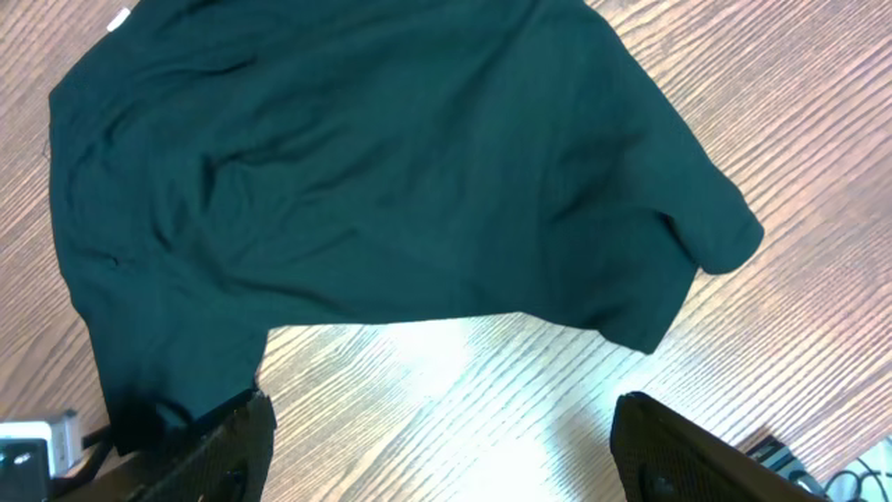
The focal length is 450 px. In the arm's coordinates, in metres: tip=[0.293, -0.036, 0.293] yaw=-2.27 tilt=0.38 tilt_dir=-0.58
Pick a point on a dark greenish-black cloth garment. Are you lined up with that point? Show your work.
Dark greenish-black cloth garment: at (342, 161)
Going straight down, the gripper lands at: (460, 270)
Error right in the image ≈ -0.105 m
Error up in the image ≈ 0.096 m
Image right, in the arm's axes = (cos(yaw), sin(yaw)) = (cos(-2.27), sin(-2.27)) = (-0.644, -0.765)
Image up, in the arm's axes = (-sin(yaw), cos(yaw)) = (0.765, -0.644)
Move = error right × image right + error up × image up = -0.105 × (-0.644, -0.765) + 0.096 × (0.765, -0.644) = (0.141, 0.019) m
Goal = tip + move = (0.293, -0.036) + (0.141, 0.019) = (0.434, -0.017) m
Distance to move = √(0.141² + 0.019²) = 0.142 m
Lined up (within 0.02 m)? 0.142 ≥ 0.02, so no
